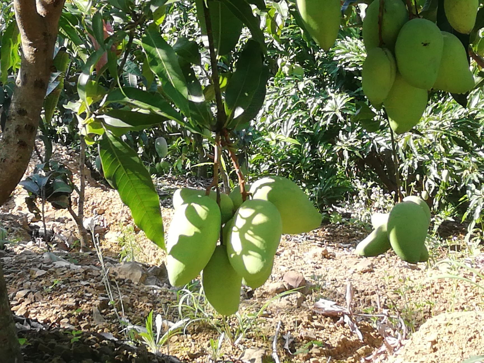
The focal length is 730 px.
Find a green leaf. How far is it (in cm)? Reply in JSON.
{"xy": [133, 185], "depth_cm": 101.5}
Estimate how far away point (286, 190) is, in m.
0.962
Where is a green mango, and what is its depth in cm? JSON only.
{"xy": [192, 239], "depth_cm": 89.6}
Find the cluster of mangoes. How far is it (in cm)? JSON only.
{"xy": [236, 238], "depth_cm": 90.0}
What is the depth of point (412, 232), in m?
1.040
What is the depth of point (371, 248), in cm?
112.4
